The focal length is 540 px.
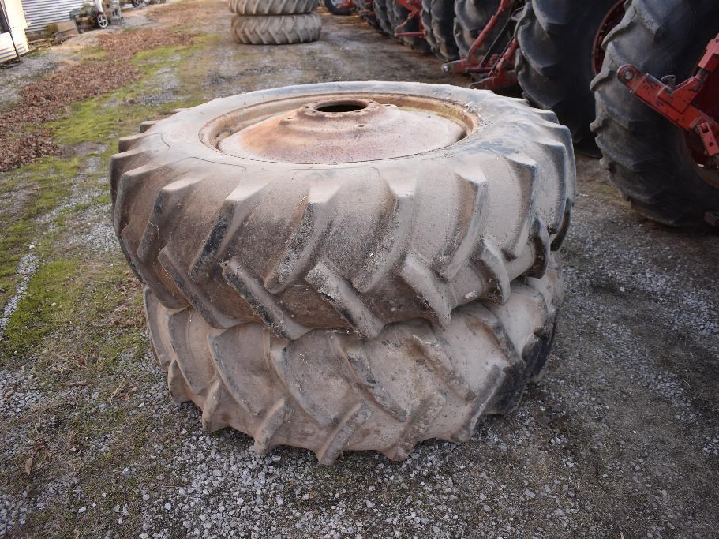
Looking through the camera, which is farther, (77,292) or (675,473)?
(77,292)

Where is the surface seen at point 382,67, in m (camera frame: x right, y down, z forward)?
(0.28, -2.44, 6.50)

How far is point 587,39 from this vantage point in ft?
9.27

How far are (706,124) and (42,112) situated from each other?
5.84 metres

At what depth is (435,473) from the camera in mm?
1384

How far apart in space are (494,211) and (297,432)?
0.74 m

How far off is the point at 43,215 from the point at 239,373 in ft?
8.29

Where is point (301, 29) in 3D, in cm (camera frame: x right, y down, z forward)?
(-86, -359, 808)

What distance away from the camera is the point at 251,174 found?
1254 mm

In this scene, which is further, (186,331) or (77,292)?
(77,292)

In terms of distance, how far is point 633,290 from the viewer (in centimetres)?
214

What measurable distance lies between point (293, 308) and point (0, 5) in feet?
33.1

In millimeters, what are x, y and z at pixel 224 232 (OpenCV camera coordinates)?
(-291, -80, 1174)

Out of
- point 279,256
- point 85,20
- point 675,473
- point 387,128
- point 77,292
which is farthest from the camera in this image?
point 85,20

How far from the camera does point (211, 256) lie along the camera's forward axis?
1189mm

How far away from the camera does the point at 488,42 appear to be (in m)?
4.27

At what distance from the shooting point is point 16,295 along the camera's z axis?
242cm

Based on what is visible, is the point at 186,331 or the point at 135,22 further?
the point at 135,22

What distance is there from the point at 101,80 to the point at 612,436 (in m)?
6.97

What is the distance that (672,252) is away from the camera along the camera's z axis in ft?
7.70

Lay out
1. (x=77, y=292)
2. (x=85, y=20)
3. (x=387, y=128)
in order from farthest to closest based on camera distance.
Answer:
(x=85, y=20)
(x=77, y=292)
(x=387, y=128)

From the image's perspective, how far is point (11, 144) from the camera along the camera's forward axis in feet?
15.3

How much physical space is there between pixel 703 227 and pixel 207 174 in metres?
2.21
